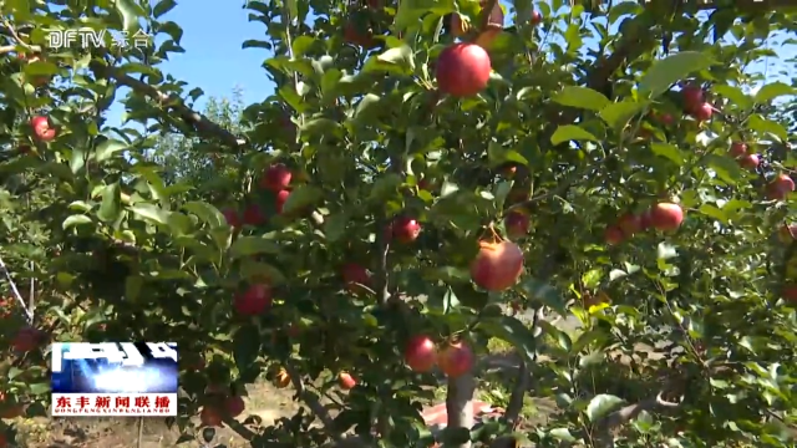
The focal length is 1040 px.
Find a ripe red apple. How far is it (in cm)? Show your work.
Location: (463, 70)
Edges: (440, 90), (485, 50)
Span in the image = √((485 - 440)² + (90 - 50)²) = 60 px
Real span ≈ 8.1 cm
Distance from the camera = focal length × real span / span in the image = 1040 × 8.1 / 60 = 140.4 cm
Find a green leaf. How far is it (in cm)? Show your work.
Location: (671, 71)
Edges: (639, 88), (707, 54)
Span in the image = √((707 - 639)² + (88 - 54)²) = 76 px
Real span ≈ 9.6 cm
Distance from the camera = focal length × real span / span in the image = 1040 × 9.6 / 76 = 131.4 cm
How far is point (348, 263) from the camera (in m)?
1.641
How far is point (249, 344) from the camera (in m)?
1.565
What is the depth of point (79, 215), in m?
1.487
